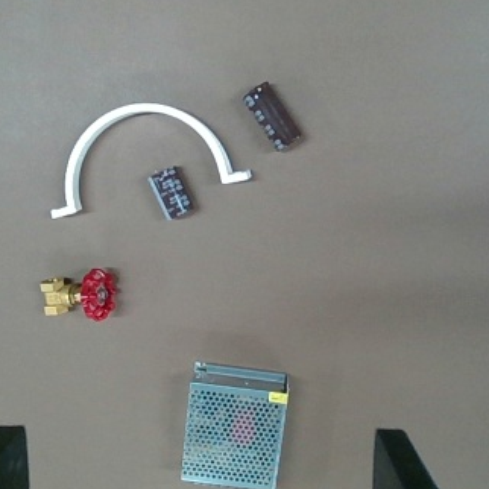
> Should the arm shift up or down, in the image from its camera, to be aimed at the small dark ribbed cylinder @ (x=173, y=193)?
up
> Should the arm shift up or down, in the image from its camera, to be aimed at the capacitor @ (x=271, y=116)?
up
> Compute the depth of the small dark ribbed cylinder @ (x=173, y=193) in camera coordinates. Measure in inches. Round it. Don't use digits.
twenty-two inches
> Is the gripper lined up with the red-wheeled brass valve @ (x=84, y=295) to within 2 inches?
no
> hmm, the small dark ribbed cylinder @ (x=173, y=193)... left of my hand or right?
left
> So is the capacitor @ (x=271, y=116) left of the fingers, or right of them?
right
